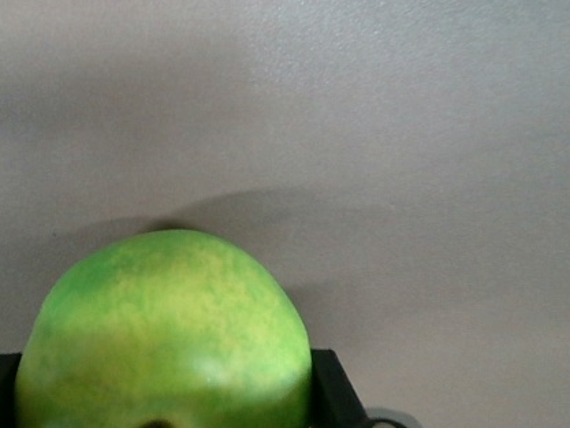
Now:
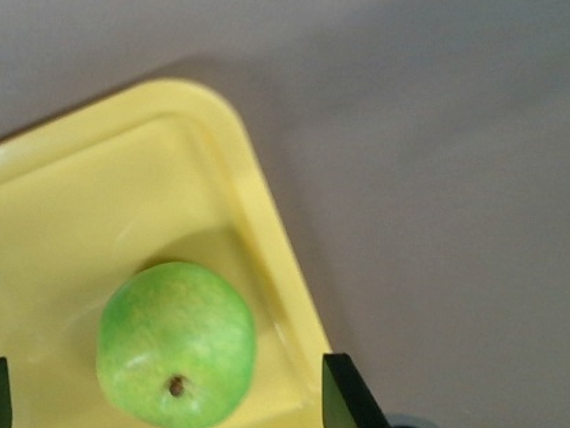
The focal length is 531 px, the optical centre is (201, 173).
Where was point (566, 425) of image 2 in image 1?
out of view
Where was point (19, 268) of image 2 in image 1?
out of view
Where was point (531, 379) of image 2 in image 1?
out of view
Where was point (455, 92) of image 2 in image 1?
out of view
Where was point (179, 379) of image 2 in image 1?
moved
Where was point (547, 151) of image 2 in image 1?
out of view
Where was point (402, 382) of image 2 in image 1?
out of view
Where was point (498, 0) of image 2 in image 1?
out of view
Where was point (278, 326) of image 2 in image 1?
out of view
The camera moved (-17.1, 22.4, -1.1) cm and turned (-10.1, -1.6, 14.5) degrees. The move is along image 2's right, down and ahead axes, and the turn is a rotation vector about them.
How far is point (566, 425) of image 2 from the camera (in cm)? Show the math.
Match in image 1: out of view, so can't triangulate
Estimated depth ≈ 37.7 cm
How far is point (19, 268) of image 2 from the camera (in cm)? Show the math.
Match in image 1: out of view, so can't triangulate
Estimated depth ≈ 29.9 cm
